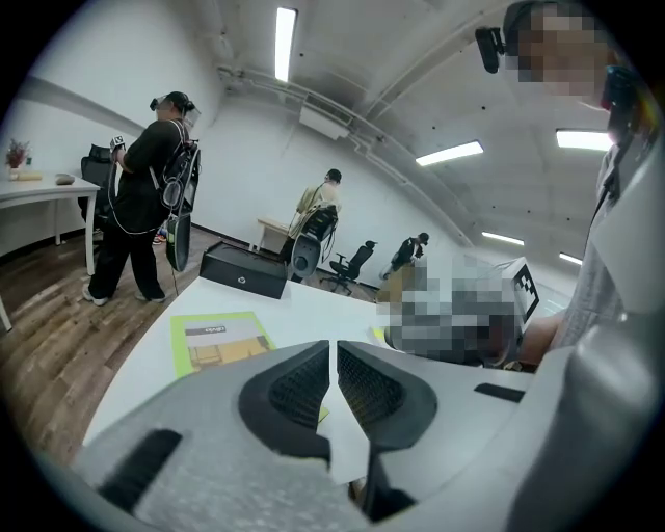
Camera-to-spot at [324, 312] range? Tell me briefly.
About 50.3 cm.
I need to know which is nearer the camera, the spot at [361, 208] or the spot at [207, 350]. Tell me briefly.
That would be the spot at [207, 350].
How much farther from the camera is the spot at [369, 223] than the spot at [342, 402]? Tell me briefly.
Just about 353.0 cm.
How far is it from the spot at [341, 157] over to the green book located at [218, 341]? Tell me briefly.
Around 386.5 cm.
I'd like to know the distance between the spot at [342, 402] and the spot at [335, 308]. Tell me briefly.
The distance is about 35.4 cm.
